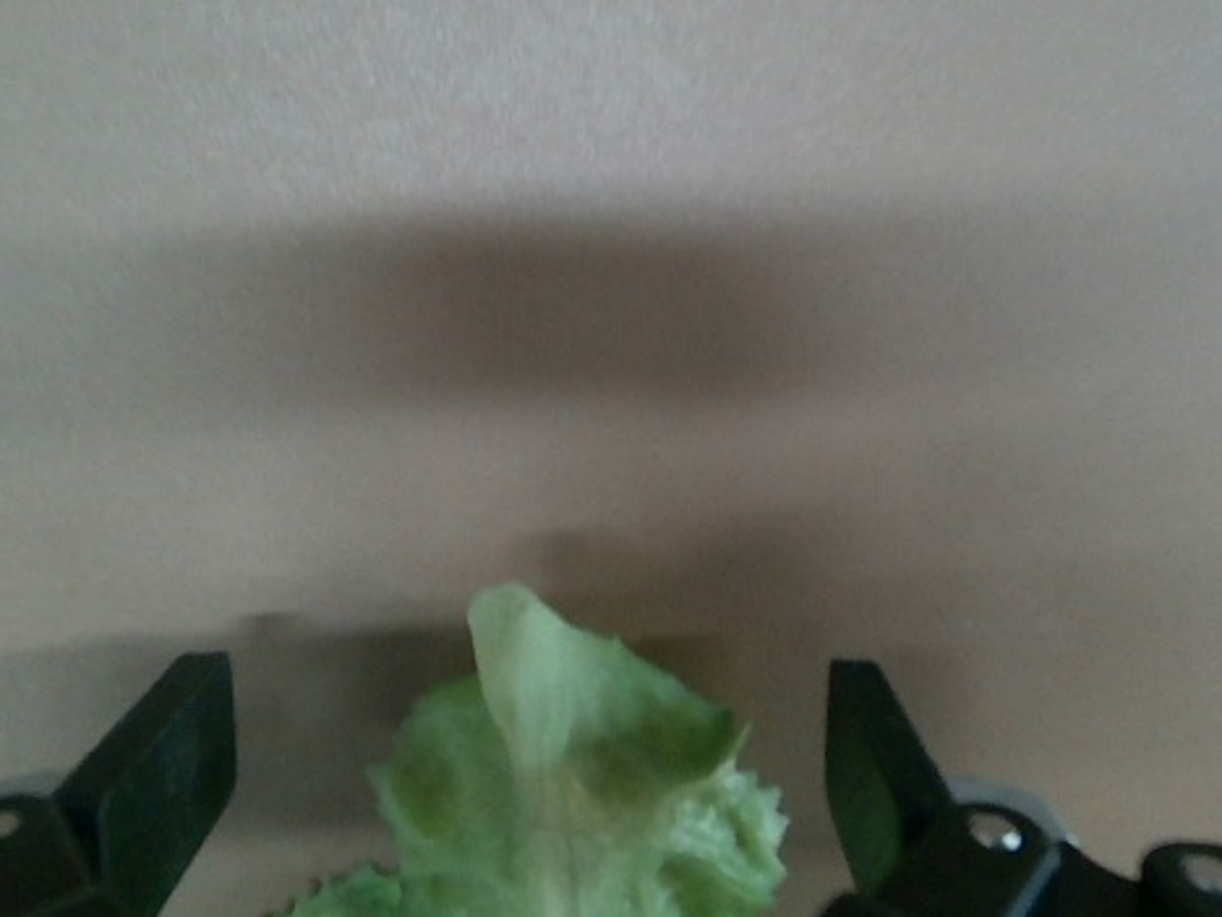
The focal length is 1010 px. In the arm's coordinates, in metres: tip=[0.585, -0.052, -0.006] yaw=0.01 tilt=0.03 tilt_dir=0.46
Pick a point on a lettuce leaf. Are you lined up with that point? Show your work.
Lettuce leaf: at (562, 790)
Spot straight below the gripper: (540, 685)
Error right in the picture ≈ 0.004 m
Error up in the picture ≈ -0.003 m
Picture right, in the arm's axes = (cos(yaw), sin(yaw)) = (cos(0.01), sin(0.01)) = (1.000, 0.010)
Picture up, in the arm's axes = (-sin(yaw), cos(yaw)) = (-0.010, 1.000)
Move = error right * picture right + error up * picture up = 0.004 * (1.000, 0.010) + (-0.003) * (-0.010, 1.000) = (0.004, -0.003) m
Goal = tip + move = (0.585, -0.052) + (0.004, -0.003) = (0.589, -0.055) m
Distance to move = sqrt(0.004^2 + (-0.003)^2) = 0.005 m
Lined up (within 0.02 m)? 0.005 < 0.02, so yes
